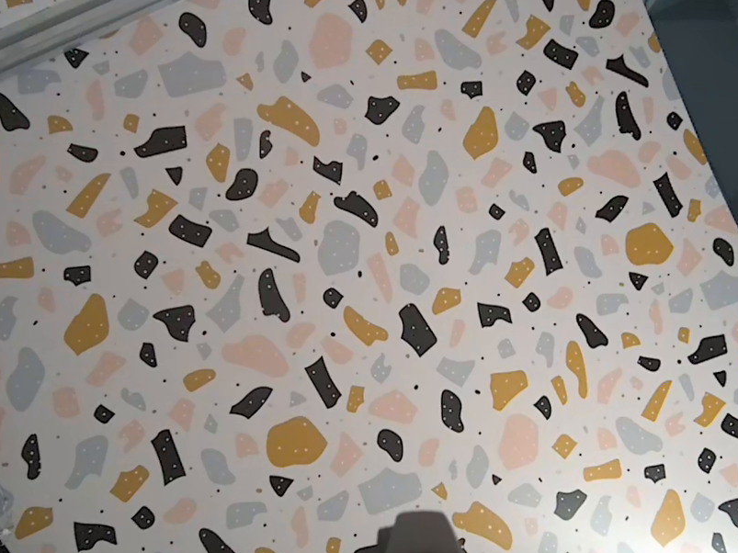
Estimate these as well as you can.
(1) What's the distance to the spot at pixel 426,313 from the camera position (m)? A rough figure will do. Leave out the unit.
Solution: 0.74
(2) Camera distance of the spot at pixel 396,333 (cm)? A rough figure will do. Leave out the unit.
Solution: 73
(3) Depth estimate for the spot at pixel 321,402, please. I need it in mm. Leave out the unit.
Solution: 705
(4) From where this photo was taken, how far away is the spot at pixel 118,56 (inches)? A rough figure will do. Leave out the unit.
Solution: 29
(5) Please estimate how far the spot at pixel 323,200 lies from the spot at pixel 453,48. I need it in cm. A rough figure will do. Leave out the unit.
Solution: 24
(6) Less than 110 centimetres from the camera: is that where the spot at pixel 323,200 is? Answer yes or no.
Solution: Yes
